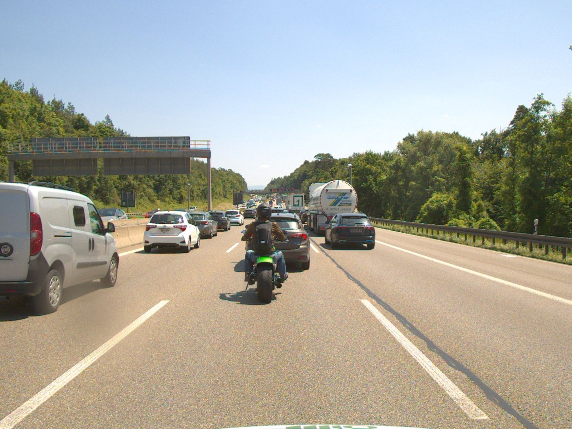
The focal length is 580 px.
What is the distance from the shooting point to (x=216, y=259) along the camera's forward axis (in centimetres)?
1895

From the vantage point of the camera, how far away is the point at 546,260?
19048 millimetres

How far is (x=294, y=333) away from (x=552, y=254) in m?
16.8

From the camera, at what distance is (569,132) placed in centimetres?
3610

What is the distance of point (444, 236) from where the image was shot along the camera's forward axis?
33088mm

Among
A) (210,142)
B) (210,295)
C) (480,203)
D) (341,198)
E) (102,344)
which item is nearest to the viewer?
(102,344)

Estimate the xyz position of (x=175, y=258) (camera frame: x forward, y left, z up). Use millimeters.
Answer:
(18832, 3583, -1370)

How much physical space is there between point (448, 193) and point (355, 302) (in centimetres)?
6143

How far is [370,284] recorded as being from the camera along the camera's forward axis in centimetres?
1233

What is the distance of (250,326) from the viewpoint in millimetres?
8011

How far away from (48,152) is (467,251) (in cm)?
5218

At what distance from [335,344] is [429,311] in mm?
2862

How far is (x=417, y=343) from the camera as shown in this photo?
6944 mm

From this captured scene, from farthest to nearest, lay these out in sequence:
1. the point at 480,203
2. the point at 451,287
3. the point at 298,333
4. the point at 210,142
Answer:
the point at 480,203, the point at 210,142, the point at 451,287, the point at 298,333

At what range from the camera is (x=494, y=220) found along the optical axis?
68276mm

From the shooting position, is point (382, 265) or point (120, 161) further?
point (120, 161)

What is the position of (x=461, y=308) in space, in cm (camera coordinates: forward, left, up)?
(936, -286, -146)

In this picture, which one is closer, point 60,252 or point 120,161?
point 60,252

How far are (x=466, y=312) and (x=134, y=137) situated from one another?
196 ft

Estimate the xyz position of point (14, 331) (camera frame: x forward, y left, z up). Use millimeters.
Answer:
(7551, 3496, -1433)

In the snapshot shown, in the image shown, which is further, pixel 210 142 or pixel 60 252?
pixel 210 142

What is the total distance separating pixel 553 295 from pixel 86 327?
8326 millimetres

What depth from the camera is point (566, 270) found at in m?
15.7
